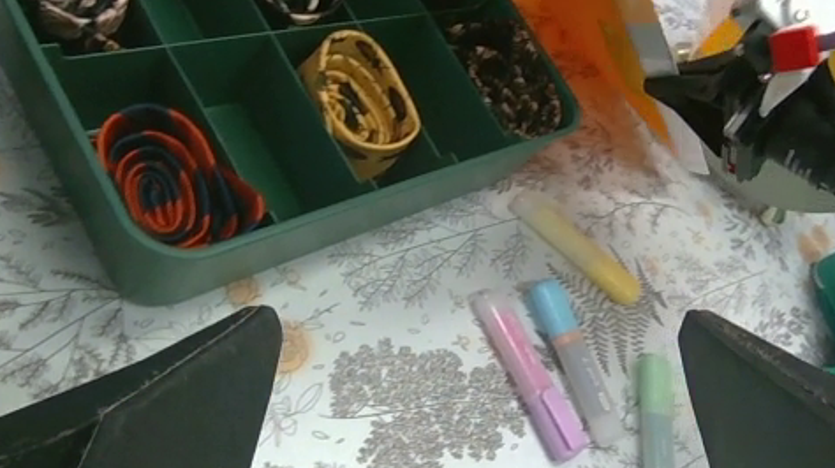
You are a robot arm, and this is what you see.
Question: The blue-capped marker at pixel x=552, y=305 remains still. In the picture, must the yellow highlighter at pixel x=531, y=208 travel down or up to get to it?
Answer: down

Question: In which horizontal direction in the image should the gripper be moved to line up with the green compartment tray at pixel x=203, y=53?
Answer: left

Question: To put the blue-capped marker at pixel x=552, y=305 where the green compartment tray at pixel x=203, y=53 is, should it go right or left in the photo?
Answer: left

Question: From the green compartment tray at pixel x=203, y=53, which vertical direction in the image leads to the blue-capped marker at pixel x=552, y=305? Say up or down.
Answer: down

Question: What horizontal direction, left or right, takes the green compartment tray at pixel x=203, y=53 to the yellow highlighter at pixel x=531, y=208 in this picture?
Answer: right

